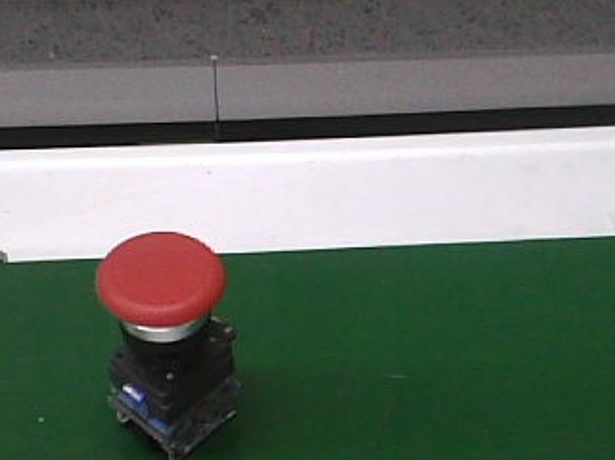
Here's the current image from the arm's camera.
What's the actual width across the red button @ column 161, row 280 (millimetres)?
I'd say 37 millimetres.
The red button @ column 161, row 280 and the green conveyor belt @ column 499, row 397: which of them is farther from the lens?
It would be the green conveyor belt.
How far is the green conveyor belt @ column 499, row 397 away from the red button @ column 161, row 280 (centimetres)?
It's about 13.8 centimetres.
